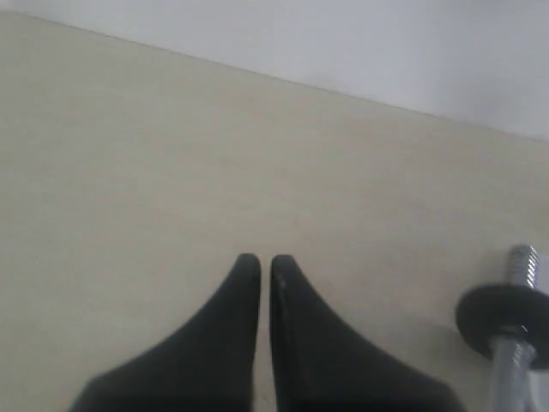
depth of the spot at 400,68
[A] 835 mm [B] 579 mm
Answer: [B]
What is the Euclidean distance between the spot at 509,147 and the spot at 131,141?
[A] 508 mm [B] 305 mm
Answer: [A]
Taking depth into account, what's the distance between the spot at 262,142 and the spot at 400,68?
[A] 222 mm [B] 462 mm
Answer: [A]
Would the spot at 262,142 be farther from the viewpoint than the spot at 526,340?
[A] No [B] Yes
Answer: [B]
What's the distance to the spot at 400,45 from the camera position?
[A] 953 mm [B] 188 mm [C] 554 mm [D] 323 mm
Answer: [C]
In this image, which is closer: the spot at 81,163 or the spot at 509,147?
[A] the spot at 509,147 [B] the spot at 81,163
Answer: [B]
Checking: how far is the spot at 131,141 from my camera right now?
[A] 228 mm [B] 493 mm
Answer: [B]
